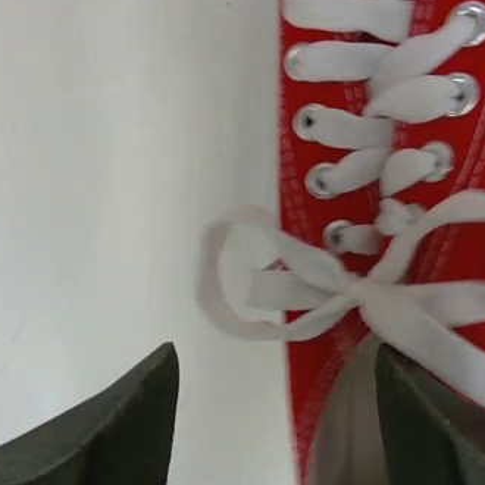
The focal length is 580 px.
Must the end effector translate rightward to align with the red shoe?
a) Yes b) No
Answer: a)
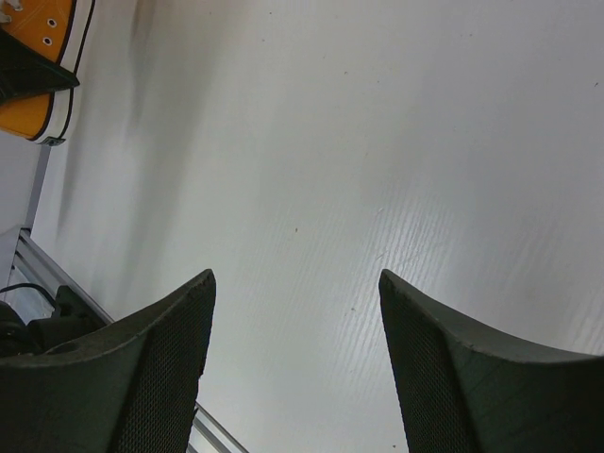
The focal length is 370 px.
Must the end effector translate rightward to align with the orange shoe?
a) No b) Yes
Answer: a)
